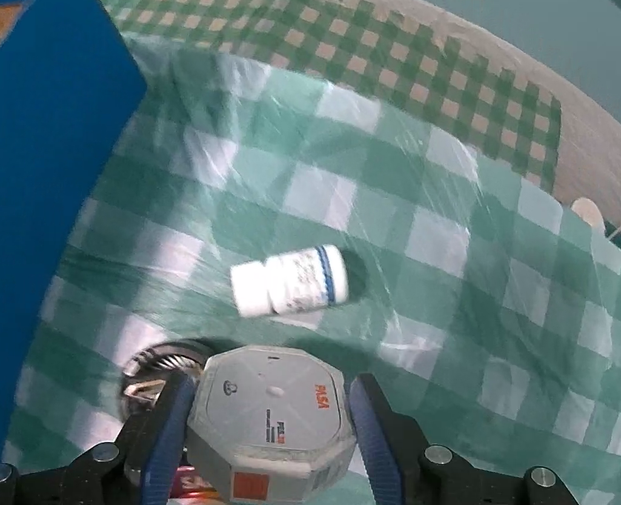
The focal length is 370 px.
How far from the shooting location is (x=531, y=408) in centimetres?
18.0

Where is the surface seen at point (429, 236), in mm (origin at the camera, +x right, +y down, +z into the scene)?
(64, -10, 195)

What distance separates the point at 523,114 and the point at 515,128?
4.2 centimetres

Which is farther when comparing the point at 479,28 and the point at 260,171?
the point at 479,28

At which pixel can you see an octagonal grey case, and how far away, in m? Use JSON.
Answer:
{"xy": [275, 430], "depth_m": 0.101}

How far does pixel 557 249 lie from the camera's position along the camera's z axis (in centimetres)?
19.8

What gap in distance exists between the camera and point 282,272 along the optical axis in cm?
16.3

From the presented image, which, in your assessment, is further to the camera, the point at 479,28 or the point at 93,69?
the point at 479,28

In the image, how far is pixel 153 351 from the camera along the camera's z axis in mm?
154

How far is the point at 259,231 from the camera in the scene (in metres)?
0.190

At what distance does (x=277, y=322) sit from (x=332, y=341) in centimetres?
2.9

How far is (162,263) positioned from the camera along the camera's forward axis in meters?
0.184

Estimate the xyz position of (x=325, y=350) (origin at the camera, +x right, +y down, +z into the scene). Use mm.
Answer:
(8, 48, 181)

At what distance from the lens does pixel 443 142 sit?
0.205m

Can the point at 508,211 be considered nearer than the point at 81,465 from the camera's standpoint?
No

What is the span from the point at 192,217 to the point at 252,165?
42mm

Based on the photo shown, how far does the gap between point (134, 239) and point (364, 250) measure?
12.2 cm

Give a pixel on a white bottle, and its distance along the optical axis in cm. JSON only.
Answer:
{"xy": [289, 288], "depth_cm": 16.2}

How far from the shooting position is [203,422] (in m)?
0.099
